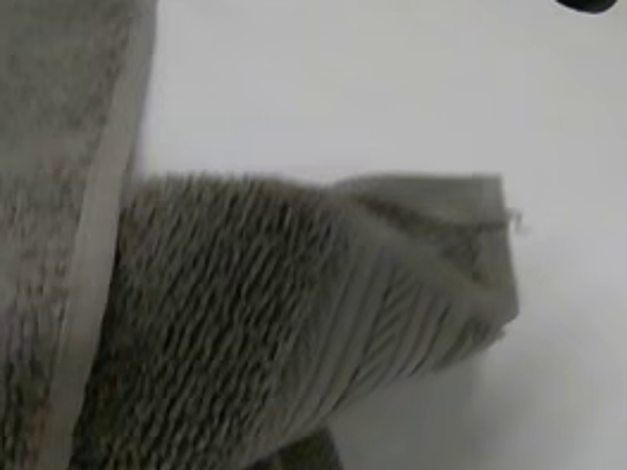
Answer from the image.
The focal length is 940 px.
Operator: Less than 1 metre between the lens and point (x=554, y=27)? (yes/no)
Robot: Yes.
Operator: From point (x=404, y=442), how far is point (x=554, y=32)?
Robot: 0.305 metres.
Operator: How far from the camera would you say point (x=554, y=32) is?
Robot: 0.479 metres.
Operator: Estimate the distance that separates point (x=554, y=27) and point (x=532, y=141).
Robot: 0.125 metres.
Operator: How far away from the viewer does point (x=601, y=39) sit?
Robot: 0.492 metres.
